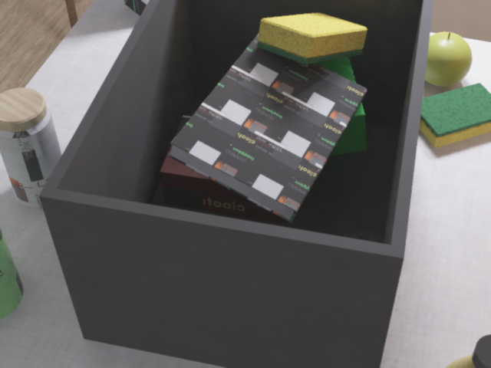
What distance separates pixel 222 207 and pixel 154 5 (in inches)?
9.52

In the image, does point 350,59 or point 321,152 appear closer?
point 321,152

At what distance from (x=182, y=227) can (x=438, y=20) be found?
864 millimetres

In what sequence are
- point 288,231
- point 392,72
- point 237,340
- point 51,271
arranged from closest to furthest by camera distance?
point 288,231 → point 237,340 → point 51,271 → point 392,72

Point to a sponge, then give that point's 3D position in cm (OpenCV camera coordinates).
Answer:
(456, 115), at (27.1, -8.8, 98.4)

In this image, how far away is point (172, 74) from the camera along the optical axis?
92.0cm

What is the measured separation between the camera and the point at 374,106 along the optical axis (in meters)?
0.986

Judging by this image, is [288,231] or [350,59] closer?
[288,231]

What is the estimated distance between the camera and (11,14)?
2.829 metres

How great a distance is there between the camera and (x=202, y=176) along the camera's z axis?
866 millimetres

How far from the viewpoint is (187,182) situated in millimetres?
877

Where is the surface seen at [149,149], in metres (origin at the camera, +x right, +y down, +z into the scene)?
(-0.110, -0.040, 0.876)

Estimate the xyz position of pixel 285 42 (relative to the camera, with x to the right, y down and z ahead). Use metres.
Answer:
(0.041, -0.146, 0.787)

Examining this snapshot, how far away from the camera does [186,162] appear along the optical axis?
720 millimetres

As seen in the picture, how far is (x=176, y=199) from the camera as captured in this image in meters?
0.906

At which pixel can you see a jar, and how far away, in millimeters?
(28, 142), 836 millimeters

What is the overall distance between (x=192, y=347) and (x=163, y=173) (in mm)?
215

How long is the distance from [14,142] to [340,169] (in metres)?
0.388

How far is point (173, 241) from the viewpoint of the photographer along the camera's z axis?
0.635m
